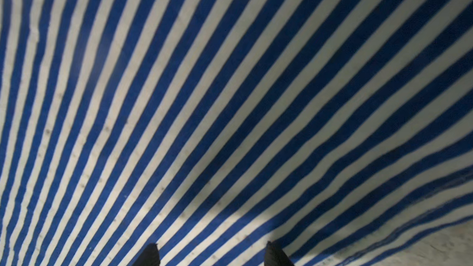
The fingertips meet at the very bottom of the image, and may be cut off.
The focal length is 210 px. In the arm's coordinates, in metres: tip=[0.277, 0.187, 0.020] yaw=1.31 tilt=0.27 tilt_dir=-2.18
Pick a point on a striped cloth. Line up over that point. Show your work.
Striped cloth: pixel (212, 105)
Where the gripper would land: (215, 229)
Gap right in the image ≈ -0.002 m
Gap up in the image ≈ 0.062 m
Image right, in the arm's axes = (cos(yaw), sin(yaw)) = (cos(1.31), sin(1.31)) = (0.258, 0.966)
Image up, in the arm's axes = (-sin(yaw), cos(yaw)) = (-0.966, 0.258)
Move = gap right × image right + gap up × image up = -0.002 × (0.258, 0.966) + 0.062 × (-0.966, 0.258) = (-0.060, 0.014) m
Goal = tip + move = (0.277, 0.187) + (-0.060, 0.014) = (0.217, 0.201) m
Length of the move = √((-0.060)² + 0.014²) = 0.062 m
Lined up to begin with (within 0.02 m)? 0.062 ≥ 0.02, so no
